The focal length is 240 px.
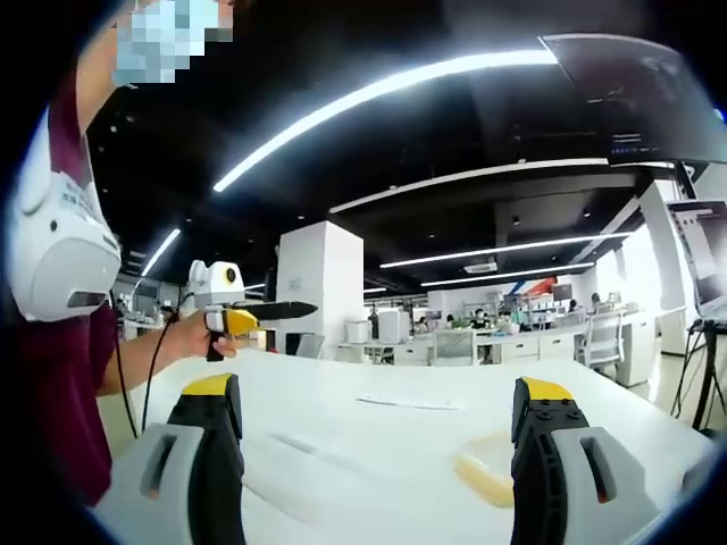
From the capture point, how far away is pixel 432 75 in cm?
122.6

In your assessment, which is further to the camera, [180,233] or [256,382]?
[180,233]

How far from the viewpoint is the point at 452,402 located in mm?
559

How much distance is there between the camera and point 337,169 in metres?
2.82

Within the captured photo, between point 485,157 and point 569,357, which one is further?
point 485,157

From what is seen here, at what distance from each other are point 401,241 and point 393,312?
2152 millimetres

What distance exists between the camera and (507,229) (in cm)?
405.3

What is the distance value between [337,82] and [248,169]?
1.36 meters

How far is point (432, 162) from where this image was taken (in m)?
2.68

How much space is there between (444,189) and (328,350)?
2726 mm

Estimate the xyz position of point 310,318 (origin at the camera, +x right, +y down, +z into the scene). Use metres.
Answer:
(-0.935, 0.573, 3.250)

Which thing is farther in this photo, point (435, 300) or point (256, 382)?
point (435, 300)

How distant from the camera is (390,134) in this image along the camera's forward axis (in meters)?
2.29

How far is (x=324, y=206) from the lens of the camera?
138.84 inches

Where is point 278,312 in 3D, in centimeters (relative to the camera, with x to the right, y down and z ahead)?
(-15.6, 5.6, 35.5)

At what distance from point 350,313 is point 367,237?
1.57m

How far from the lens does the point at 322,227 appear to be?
356.1cm

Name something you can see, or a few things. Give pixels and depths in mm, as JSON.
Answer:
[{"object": "box", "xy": [491, 468], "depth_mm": 227}]
